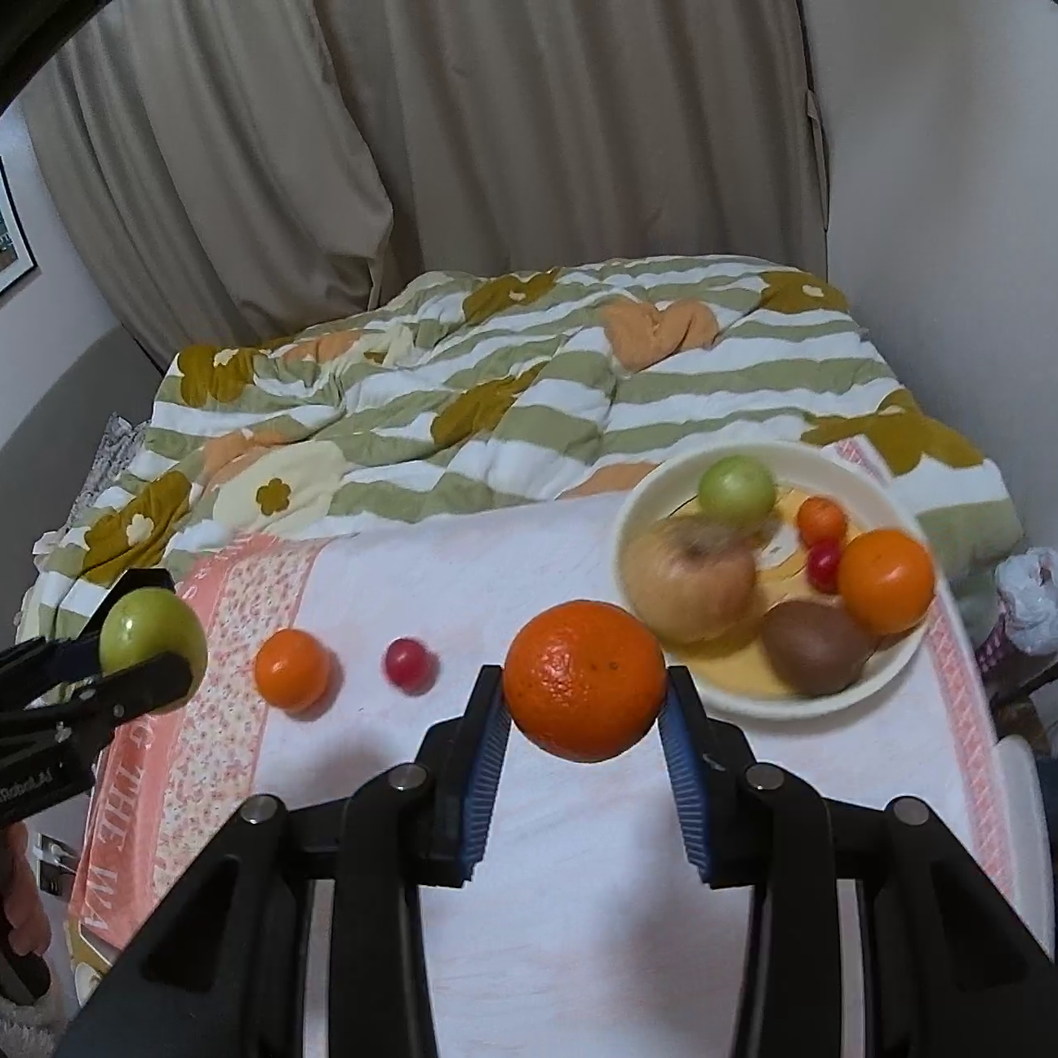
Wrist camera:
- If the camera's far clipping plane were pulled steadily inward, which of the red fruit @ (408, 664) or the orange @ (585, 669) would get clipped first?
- the red fruit
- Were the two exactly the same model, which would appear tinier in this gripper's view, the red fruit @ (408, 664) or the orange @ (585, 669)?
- the red fruit
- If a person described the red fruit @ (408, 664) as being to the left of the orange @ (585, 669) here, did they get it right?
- yes
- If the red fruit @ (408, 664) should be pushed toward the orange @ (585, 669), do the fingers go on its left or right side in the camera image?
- left
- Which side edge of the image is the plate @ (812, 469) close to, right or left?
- right
